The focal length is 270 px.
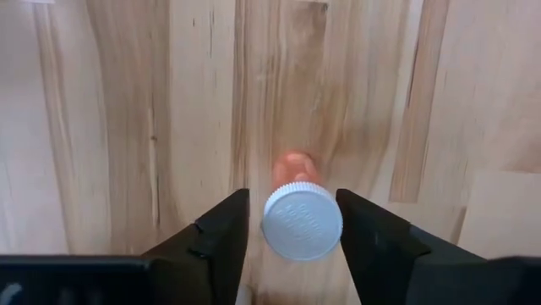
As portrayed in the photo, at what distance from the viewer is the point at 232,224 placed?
0.242 feet

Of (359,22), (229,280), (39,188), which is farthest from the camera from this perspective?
(39,188)

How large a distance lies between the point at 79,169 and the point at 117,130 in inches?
1.30

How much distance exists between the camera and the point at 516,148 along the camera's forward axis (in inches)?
5.72

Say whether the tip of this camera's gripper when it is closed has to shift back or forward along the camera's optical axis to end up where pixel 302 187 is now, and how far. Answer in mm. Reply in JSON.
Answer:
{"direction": "back", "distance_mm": 27}

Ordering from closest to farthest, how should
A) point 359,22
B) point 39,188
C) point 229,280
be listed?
point 229,280
point 359,22
point 39,188

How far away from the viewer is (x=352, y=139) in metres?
0.145

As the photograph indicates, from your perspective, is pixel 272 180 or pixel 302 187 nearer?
pixel 302 187

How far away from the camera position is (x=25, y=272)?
0.034 m

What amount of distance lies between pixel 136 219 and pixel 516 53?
219mm

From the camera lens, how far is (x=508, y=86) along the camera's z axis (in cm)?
13.8

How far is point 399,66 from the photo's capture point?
0.448 feet

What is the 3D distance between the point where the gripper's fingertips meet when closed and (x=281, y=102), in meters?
0.056

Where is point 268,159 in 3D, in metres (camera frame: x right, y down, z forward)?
(-0.002, 0.003, 0.148)

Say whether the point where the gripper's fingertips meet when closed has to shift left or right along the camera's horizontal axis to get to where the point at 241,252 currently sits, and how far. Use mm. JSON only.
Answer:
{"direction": "left", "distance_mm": 20}

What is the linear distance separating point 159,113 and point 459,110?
0.514 ft

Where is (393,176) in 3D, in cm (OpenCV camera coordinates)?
(6.6, 1.2, 15.0)

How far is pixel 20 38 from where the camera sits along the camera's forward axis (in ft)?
0.444

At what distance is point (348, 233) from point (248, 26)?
0.343ft

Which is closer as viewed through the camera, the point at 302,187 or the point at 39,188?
the point at 302,187

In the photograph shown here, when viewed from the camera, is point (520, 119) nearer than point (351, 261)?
No

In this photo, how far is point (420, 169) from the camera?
14.9cm

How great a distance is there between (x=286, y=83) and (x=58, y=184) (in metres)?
0.138

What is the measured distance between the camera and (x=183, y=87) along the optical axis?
0.140m

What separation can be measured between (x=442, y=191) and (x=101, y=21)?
199 millimetres

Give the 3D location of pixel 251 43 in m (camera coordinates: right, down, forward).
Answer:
(-0.010, -0.055, 0.135)

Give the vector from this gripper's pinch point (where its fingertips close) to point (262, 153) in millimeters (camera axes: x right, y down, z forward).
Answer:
(-15, -20, 38)
